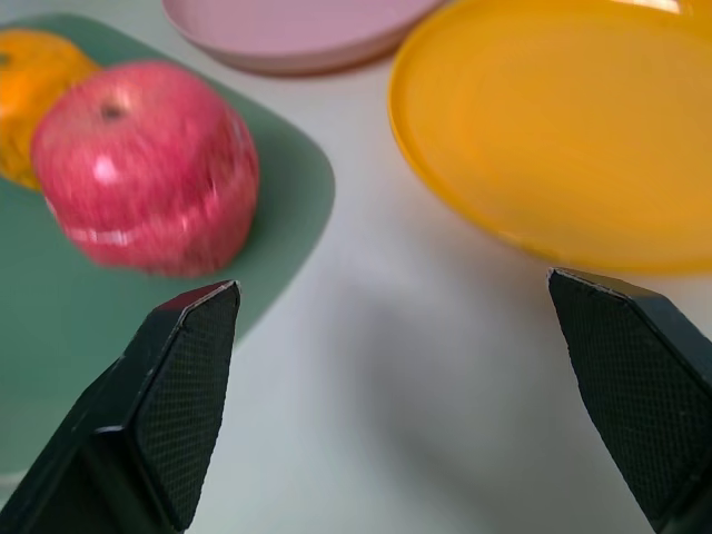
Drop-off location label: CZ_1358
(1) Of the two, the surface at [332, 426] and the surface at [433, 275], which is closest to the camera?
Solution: The surface at [332, 426].
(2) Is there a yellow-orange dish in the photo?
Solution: Yes, there is a yellow-orange dish in the photo.
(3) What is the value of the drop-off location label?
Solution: The drop-off location label is CZ_1358.
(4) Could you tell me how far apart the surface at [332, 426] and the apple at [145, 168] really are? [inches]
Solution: About 4.1 inches.
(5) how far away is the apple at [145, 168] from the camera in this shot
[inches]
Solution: About 5.4 inches.
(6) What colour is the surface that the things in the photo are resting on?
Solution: They are resting on a plain white surface.
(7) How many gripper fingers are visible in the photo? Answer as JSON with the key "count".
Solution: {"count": 2}
